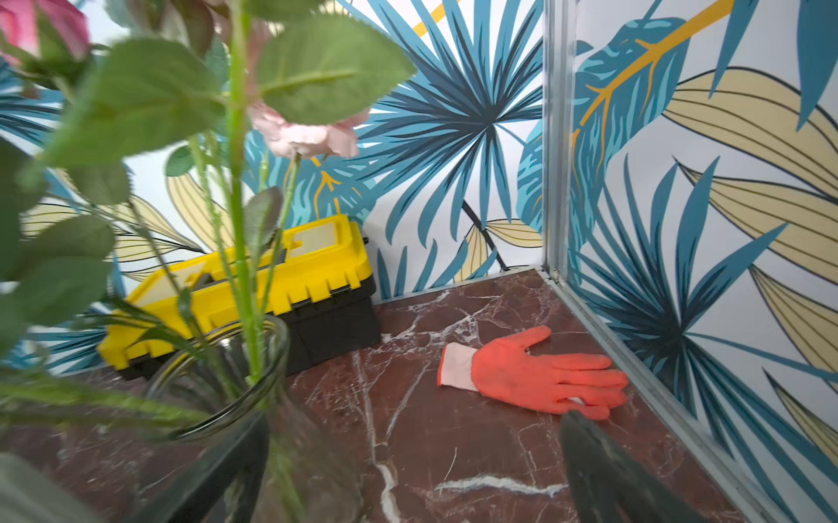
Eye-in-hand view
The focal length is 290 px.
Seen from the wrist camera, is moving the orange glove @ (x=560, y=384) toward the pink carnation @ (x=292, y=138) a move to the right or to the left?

Left

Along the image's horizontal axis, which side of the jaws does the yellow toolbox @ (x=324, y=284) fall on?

Left

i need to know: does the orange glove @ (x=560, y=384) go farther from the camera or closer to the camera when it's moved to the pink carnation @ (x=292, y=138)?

Closer

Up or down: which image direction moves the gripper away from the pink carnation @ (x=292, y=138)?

Down

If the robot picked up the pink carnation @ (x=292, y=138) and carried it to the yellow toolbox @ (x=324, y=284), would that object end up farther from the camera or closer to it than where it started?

Farther

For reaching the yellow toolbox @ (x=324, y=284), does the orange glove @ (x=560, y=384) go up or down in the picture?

Up

